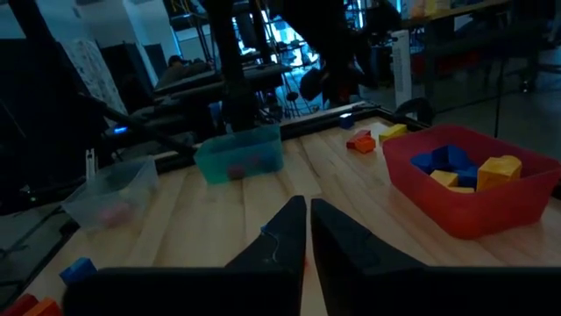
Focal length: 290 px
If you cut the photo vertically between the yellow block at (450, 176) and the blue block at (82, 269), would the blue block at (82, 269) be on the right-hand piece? No.
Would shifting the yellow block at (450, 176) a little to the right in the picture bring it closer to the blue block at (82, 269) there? No.
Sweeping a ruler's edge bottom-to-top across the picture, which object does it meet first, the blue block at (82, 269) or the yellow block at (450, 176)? The blue block.
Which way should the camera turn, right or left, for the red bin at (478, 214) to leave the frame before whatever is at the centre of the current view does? Left.
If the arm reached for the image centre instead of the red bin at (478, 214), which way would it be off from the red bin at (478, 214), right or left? Left.
